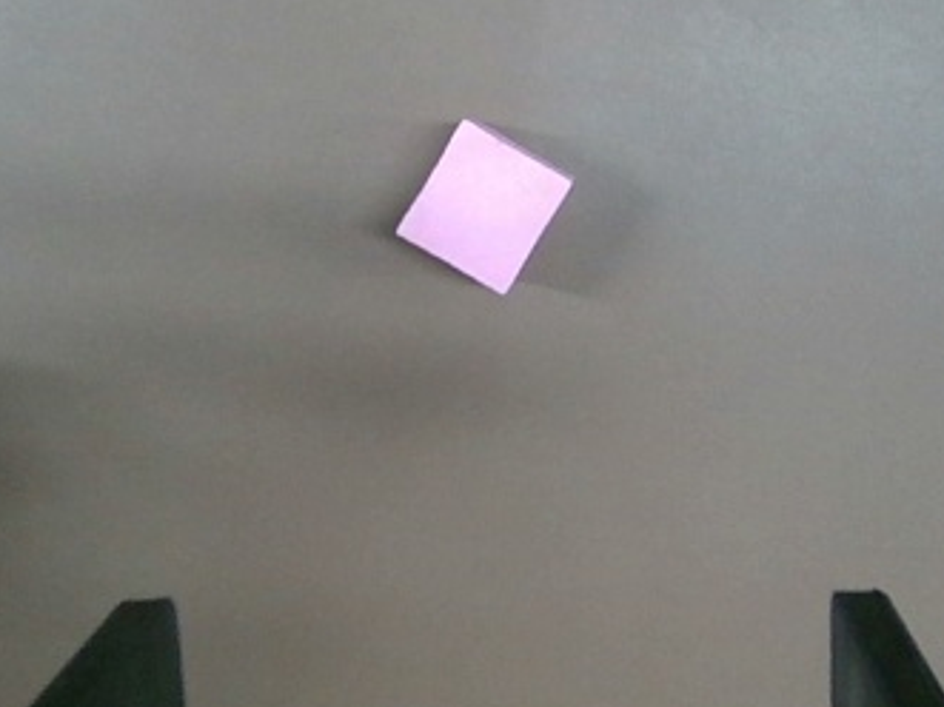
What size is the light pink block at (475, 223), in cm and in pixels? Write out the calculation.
True size ≈ 6.1 cm
Edge pixels: (452, 263), (518, 149)
Size in the image = √((518 − 452)² + (263 − 149)²) = 132 px
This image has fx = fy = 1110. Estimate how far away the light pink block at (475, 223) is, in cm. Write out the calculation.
Distance = focal length × true size ÷ size in the image = 1110 × 6.1 ÷ 132 = 51.3 cm
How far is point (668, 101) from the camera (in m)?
0.56
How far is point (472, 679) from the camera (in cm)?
59.3
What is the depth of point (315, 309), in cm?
57.9
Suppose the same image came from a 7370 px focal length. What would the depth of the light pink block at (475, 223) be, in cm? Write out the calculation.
Distance = focal length × true size ÷ size in the image = 7370 × 6.1 ÷ 132 = 340.6 cm
